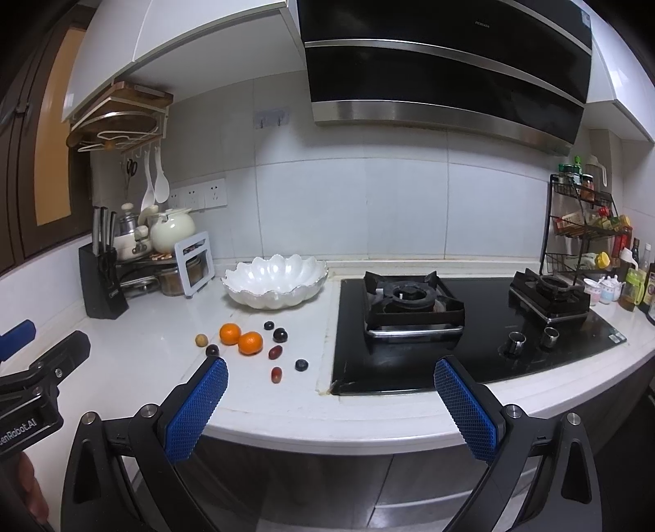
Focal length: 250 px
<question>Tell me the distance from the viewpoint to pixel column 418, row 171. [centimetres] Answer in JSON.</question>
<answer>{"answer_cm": 67.1}</answer>
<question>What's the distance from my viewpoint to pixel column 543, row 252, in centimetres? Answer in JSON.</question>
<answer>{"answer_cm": 70.5}</answer>
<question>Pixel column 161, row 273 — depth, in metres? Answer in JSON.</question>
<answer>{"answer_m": 0.643}</answer>
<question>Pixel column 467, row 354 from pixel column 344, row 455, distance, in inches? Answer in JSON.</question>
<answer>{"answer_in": 10.8}</answer>
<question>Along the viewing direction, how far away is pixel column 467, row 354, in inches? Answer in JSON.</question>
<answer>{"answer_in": 15.5}</answer>
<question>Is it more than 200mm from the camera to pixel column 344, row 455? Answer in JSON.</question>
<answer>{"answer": true}</answer>
